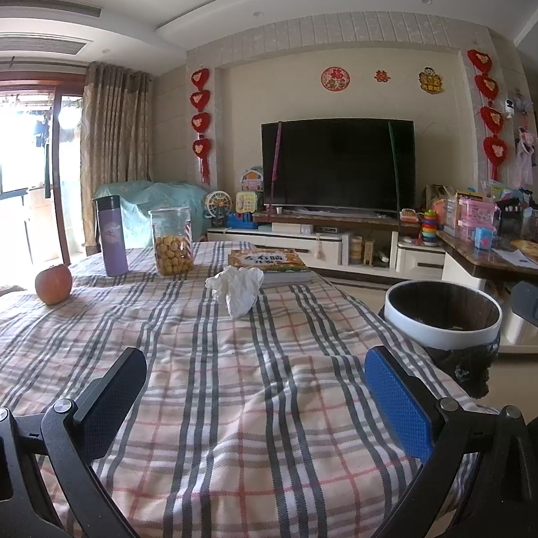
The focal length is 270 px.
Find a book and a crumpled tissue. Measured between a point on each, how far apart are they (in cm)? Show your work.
Book: pixel (269, 262), depth ≈ 56.6 cm
Crumpled tissue: pixel (237, 294), depth ≈ 38.7 cm
Offset in the image plane ≈ 7.8 cm
Depth offset = 56.6 - 38.7 = 17.9 cm
Distance = sqrt(offset in the image plane^2 + depth offset^2) = sqrt(7.8^2 + 17.9^2) = 19.5 cm
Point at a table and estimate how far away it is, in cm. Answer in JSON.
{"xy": [235, 409], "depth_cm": 22.3}
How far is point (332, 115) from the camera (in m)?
1.835
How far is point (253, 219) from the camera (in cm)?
213.5
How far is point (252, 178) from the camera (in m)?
2.291
